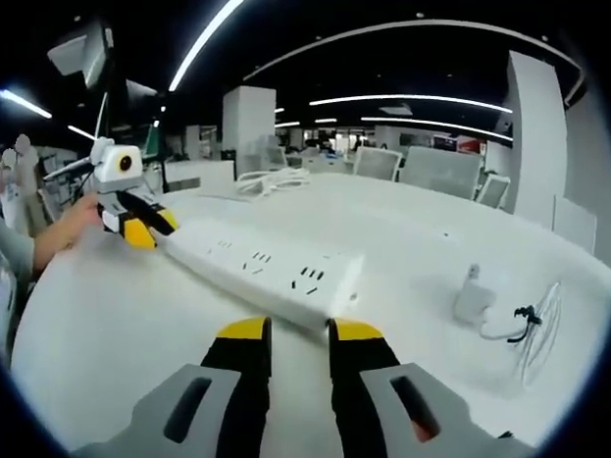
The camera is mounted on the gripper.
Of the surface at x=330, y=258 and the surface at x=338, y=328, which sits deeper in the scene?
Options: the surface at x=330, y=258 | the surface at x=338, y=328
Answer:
the surface at x=330, y=258
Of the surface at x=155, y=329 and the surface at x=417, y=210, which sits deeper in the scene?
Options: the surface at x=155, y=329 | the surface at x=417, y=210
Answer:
the surface at x=417, y=210
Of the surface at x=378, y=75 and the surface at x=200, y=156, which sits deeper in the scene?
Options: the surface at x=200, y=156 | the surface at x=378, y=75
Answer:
the surface at x=200, y=156
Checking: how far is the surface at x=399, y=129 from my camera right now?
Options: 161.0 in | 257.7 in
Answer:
161.0 in
